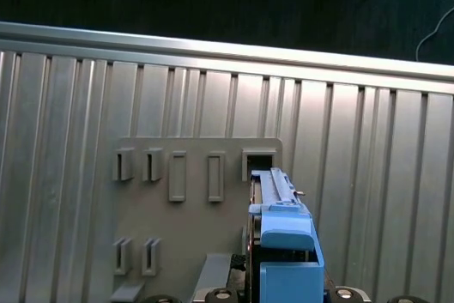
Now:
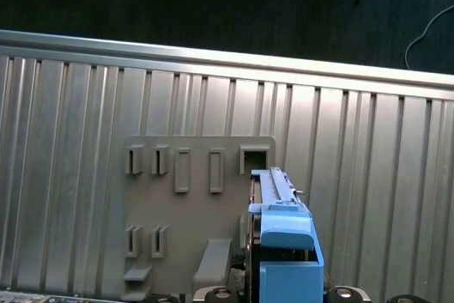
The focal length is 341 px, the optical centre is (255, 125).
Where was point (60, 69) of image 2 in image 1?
[42, 62]
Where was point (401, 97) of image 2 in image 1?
[424, 93]
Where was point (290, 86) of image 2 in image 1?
[299, 81]
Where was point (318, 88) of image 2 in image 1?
[331, 84]
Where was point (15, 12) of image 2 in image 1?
[11, 9]
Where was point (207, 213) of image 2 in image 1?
[205, 224]
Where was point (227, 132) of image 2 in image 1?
[228, 134]
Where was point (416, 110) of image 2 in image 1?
[441, 108]
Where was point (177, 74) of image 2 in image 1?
[172, 68]
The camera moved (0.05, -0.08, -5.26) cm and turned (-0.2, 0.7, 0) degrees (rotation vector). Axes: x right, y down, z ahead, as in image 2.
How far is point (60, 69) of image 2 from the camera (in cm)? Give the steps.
Match in image 1: (42, 62)
Lens distortion: small
With the camera's turn undone = (42, 62) rotated by (0.2, -0.7, 0) degrees = (36, 60)
Parallax in x = 36 − 60 = -24 px
Pixels from centre = 36 − 255 = -219 px
Depth = (focal length × move right − pixels from centre × move ahead) ÷ parallax = (341 × 0.05 − (-219) × (-5.26)) ÷ (-24) = (17.05 − 1151.94) ÷ (-24) = -1134.89 ÷ (-24) = 47.3 cm
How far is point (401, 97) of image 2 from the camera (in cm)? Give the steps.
Match in image 1: (424, 93)
Lens distortion: small
With the camera's turn undone = (424, 93) rotated by (0.2, -0.7, 0) degrees = (419, 92)
Parallax in x = 419 − 401 = 18 px
Pixels from centre = 419 − 255 = 164 px
Depth = (focal length × move right − pixels from centre × move ahead) ÷ parallax = (341 × 0.05 − 164 × (-5.26)) ÷ 18 = (17.05 − (-862.64)) ÷ 18 = 879.69 ÷ 18 = 48.9 cm
